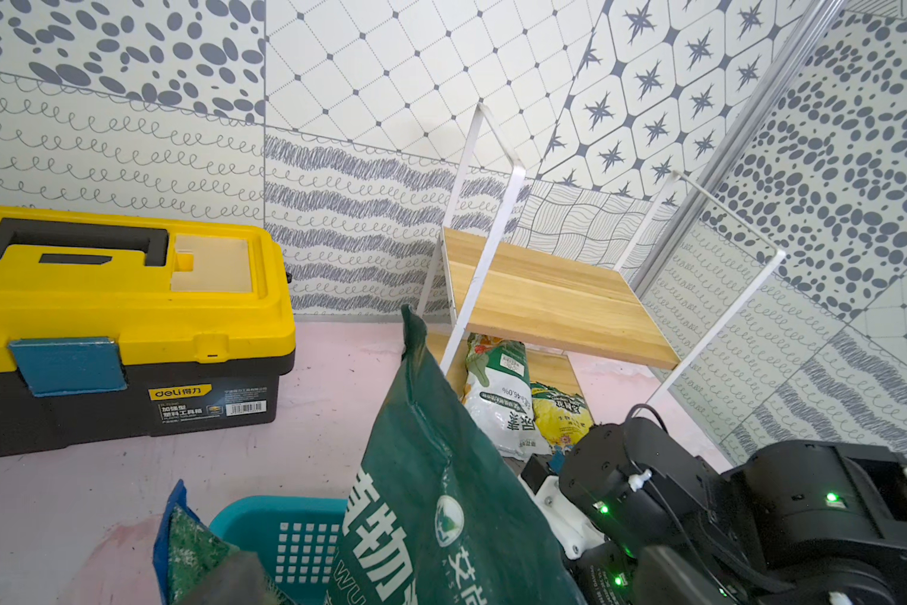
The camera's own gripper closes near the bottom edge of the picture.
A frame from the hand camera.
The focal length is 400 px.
- How far does the arm still need to advance before the fingertips are even with the yellow-and-black toolbox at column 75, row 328? A rough figure will do.
- Estimated 24 cm.
- Identify whether the yellow-and-black toolbox is left or right of the gripper in the image.
- For the yellow-and-black toolbox, it's left.
